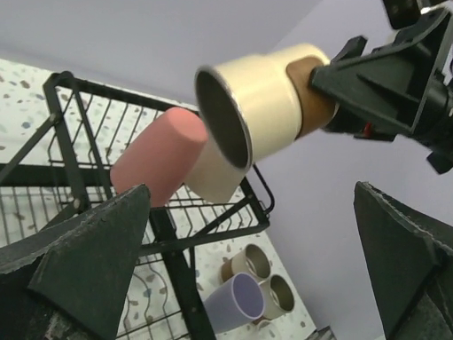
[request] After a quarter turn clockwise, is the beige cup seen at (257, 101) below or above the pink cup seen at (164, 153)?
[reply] below
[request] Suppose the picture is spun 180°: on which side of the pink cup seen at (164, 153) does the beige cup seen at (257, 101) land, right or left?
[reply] left
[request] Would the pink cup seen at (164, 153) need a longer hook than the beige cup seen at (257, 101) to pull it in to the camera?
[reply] yes
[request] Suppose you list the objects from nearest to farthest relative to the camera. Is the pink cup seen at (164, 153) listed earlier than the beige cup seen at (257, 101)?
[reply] no
